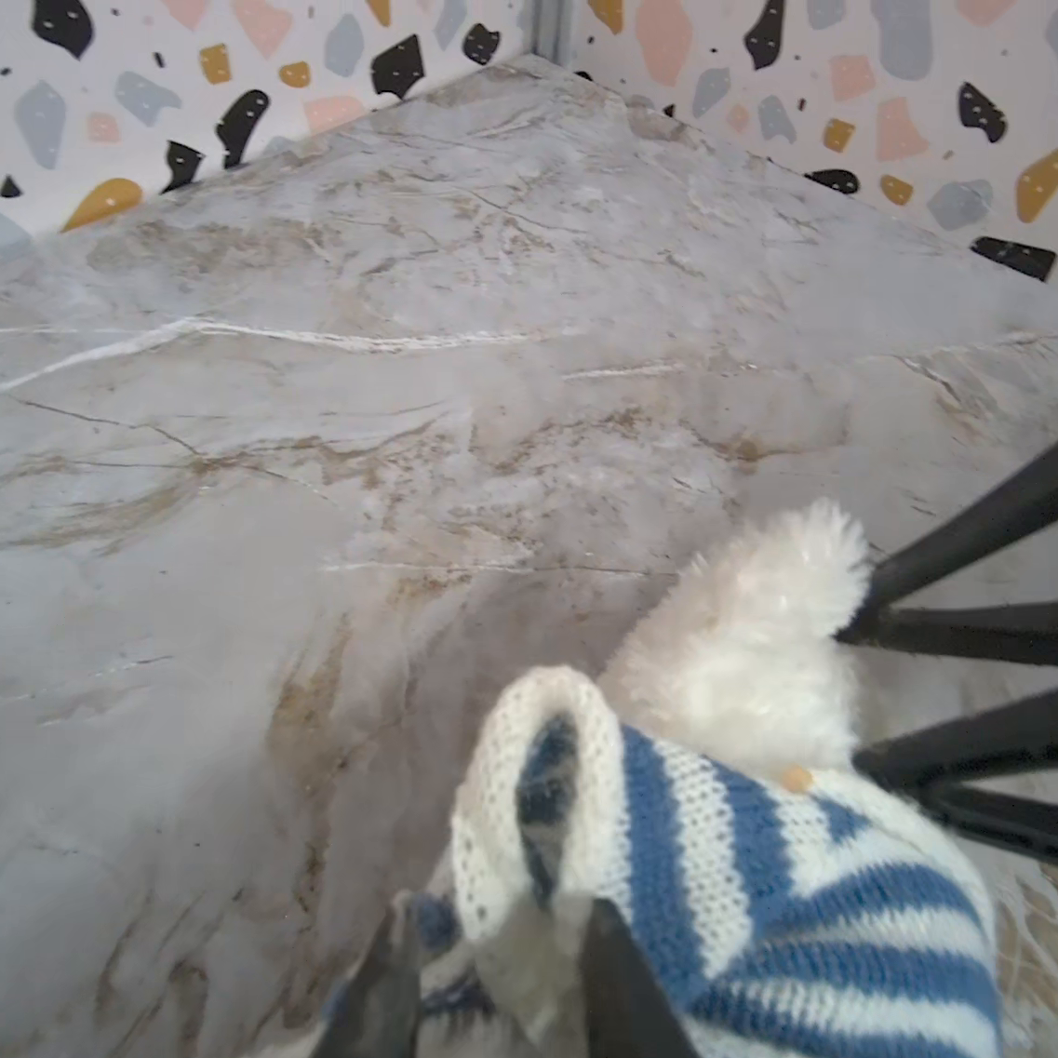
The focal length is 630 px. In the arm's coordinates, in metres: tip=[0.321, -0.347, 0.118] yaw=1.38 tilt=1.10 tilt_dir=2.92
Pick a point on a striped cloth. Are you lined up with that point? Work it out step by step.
Striped cloth: pixel (806, 909)
Going straight down, the gripper lands at: (494, 951)
Offset right in the picture ≈ 0.053 m
Offset up in the picture ≈ 0.006 m
Picture right, in the arm's axes = (cos(yaw), sin(yaw)) = (cos(1.38), sin(1.38)) = (0.190, 0.982)
Picture up, in the arm's axes = (-sin(yaw), cos(yaw)) = (-0.982, 0.190)
Move = offset right × picture right + offset up × picture up = 0.053 × (0.190, 0.982) + 0.006 × (-0.982, 0.190) = (0.004, 0.053) m
New position = tip + move = (0.321, -0.347) + (0.004, 0.053) = (0.325, -0.294) m
Distance to move = √(0.004² + 0.053²) = 0.053 m
Lined up (within 0.02 m)? 0.053 ≥ 0.02, so no
